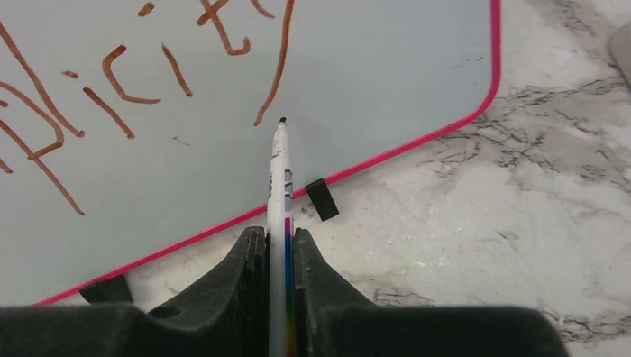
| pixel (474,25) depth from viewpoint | 20.6 centimeters. |
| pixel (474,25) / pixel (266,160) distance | 13.1 centimeters. |
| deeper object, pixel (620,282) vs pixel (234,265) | Pixel (620,282). |
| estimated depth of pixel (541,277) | 25.5 centimeters. |
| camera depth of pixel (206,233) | 25.1 centimeters. |
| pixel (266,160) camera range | 22.6 centimeters. |
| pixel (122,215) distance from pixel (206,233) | 5.3 centimeters. |
